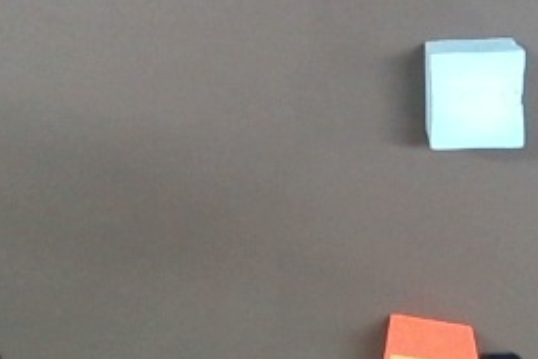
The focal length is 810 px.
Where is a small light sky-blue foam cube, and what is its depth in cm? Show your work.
Position in the image: (474, 74)
Edge pixels: (426, 93), (522, 93)
Apparent span = 522 − 426 = 96 px
Real span ≈ 5.8 cm
Depth = focal length × real span / apparent span = 810 × 5.8 / 96 = 48.9 cm
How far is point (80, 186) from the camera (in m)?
0.614
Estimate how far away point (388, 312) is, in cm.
60.0
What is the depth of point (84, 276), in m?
0.628
